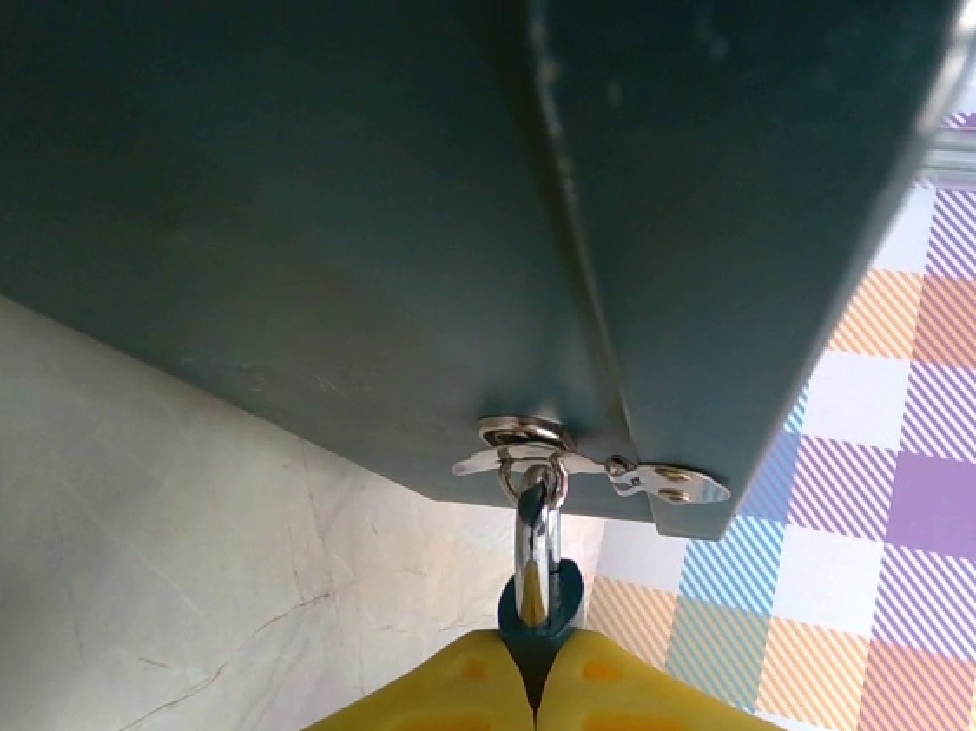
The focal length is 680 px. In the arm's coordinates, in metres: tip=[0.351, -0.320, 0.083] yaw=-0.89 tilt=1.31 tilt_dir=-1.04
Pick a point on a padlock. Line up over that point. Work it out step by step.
Padlock: at (540, 617)
Spot straight below the gripper: (150, 587)
Offset right in the image ~ 0.002 m
Offset up in the image ~ 0.011 m, after correcting for the viewing angle (in raw pixels, the point is below the landing spot)
Image right, in the arm's axes = (cos(yaw), sin(yaw)) = (cos(-0.89), sin(-0.89)) = (0.629, -0.777)
Image up, in the arm's axes = (-sin(yaw), cos(yaw)) = (0.777, 0.629)
Move = offset right * image right + offset up * image up = 0.002 * (0.629, -0.777) + 0.011 * (0.777, 0.629) = (0.010, 0.005) m
Goal = tip + move = (0.351, -0.320) + (0.010, 0.005) = (0.361, -0.315) m
Length of the move = sqrt(0.010**2 + 0.005**2) = 0.011 m
Lined up before the move (within 0.02 m)? 0.011 < 0.02, so yes
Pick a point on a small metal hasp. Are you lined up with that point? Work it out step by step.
Small metal hasp: at (584, 469)
Spot straight below the gripper: (150, 587)
Offset right in the image ~ 0.027 m
Offset up in the image ~ 0.016 m
Image right, in the arm's axes = (cos(yaw), sin(yaw)) = (cos(-0.89), sin(-0.89)) = (0.629, -0.777)
Image up, in the arm's axes = (-sin(yaw), cos(yaw)) = (0.777, 0.629)
Move = offset right * image right + offset up * image up = 0.027 * (0.629, -0.777) + 0.016 * (0.777, 0.629) = (0.029, -0.011) m
Goal = tip + move = (0.351, -0.320) + (0.029, -0.011) = (0.380, -0.331) m
Length of the move = sqrt(0.029**2 + (-0.011)**2) = 0.031 m
Lined up (within 0.02 m)? 0.031 >= 0.02, so no
